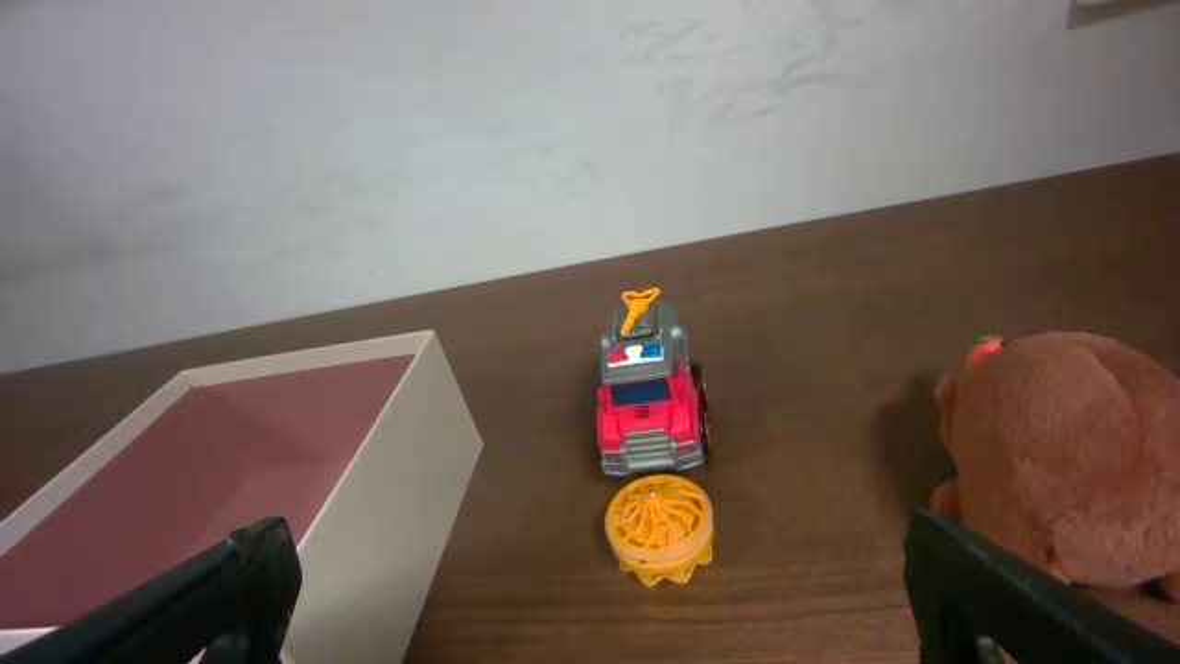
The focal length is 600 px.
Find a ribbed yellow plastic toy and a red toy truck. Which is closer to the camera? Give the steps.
Ribbed yellow plastic toy: pixel (660, 509), depth: about 28.4 cm
Red toy truck: pixel (653, 404), depth: about 32.5 cm
Compare the depths: 28.4 < 32.5
Closer to the camera: ribbed yellow plastic toy
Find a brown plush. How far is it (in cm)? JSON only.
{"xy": [1062, 403], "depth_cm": 21.5}
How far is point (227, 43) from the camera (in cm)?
55.7
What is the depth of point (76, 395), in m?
0.658
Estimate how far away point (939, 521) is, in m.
0.087
